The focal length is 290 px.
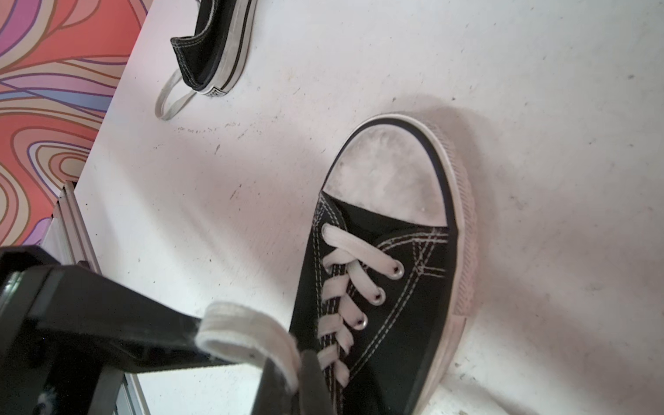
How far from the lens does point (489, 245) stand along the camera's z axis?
0.519 feet

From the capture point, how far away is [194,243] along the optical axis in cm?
27.5

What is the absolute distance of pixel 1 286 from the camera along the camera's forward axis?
8.9 cm

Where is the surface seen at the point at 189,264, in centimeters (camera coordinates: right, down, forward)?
(-14.0, 5.2, 27.3)

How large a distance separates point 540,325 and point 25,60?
0.664 m

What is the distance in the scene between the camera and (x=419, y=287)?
0.144m

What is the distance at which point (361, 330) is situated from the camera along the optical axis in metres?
0.156

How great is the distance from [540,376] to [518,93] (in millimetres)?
125

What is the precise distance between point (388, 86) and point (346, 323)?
141mm

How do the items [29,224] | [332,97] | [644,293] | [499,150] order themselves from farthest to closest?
[29,224]
[332,97]
[499,150]
[644,293]

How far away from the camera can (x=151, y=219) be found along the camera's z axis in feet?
1.062

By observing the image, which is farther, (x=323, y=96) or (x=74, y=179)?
(x=74, y=179)

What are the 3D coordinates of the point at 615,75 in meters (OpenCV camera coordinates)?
(0.125, -0.055, 0.147)

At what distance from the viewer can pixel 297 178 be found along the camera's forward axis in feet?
0.738

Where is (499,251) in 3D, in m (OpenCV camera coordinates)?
(0.081, 0.020, 0.156)

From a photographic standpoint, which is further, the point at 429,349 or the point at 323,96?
the point at 323,96

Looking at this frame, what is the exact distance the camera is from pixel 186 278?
273 mm

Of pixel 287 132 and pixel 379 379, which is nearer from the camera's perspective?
pixel 379 379

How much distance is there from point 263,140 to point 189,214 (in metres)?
0.111

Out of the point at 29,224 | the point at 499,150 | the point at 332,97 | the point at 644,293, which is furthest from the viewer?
the point at 29,224

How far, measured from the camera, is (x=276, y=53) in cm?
26.4

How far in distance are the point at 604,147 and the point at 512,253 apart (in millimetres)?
56

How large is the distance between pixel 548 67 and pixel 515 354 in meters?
0.130
